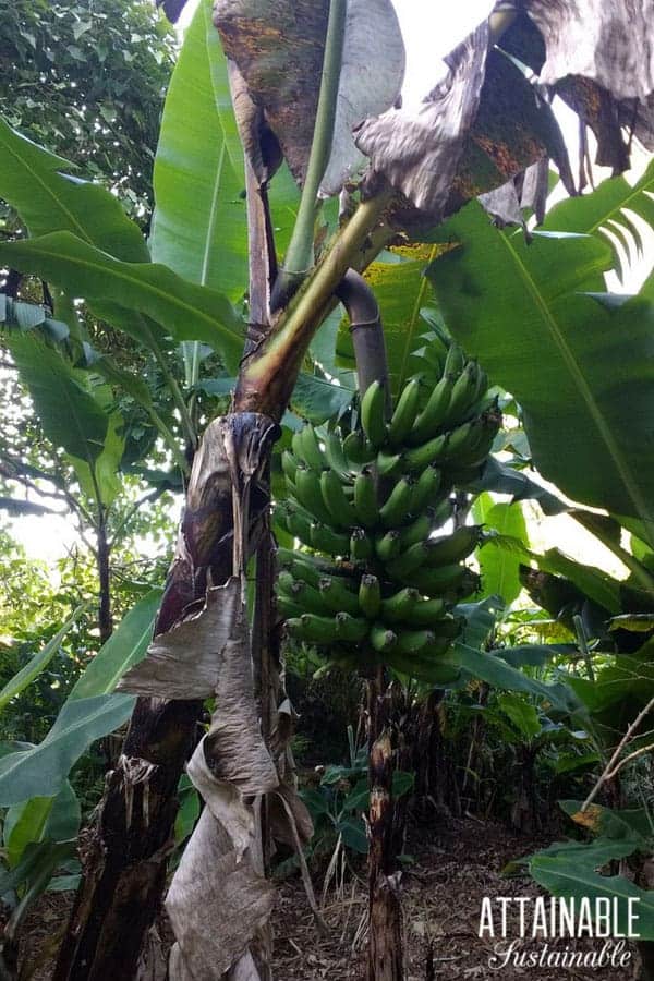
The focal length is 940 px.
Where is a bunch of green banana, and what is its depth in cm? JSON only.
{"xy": [387, 524], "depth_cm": 203.9}
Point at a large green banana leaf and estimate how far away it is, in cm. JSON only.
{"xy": [60, 398], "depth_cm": 293.7}
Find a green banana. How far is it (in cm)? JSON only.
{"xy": [433, 412], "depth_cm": 209.1}
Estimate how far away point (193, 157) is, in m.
2.76
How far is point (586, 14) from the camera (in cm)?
161.0
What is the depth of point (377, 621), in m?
2.04
